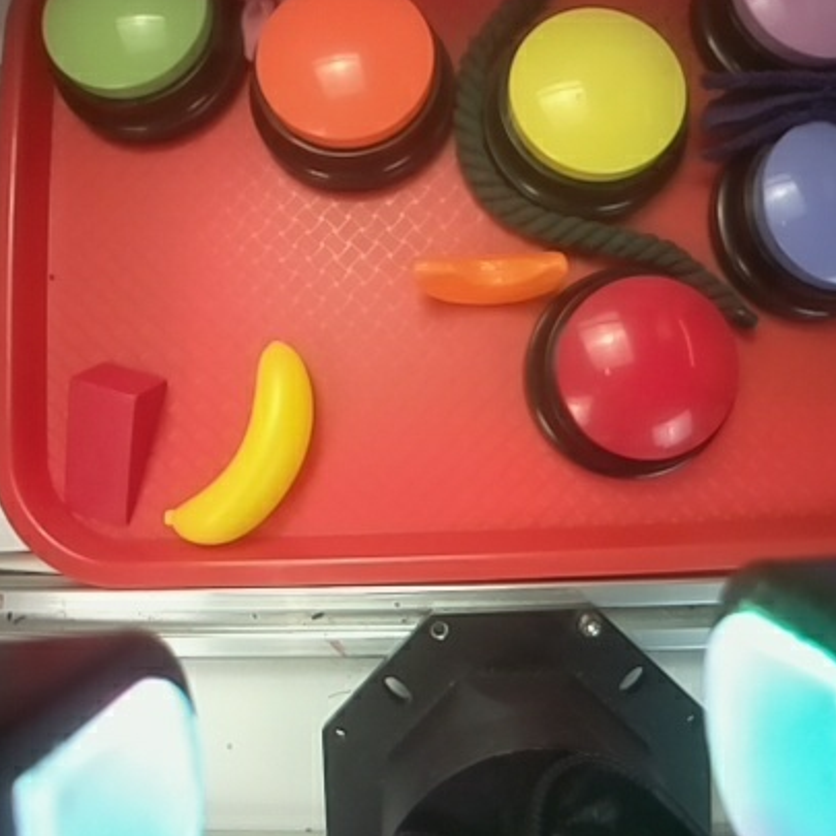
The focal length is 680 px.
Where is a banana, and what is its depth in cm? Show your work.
Pixel: (256, 479)
Edges: (201, 544), (307, 369)
Size in the image = sqrt((307 - 201)^2 + (544 - 369)^2) = 205 px
True size: about 8.3 cm
Distance from the camera = focal length * true size / size in the image = 680 * 8.3 / 205 = 27.5 cm
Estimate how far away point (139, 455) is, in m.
0.28
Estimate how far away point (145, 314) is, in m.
0.29
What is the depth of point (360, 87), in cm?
27.1
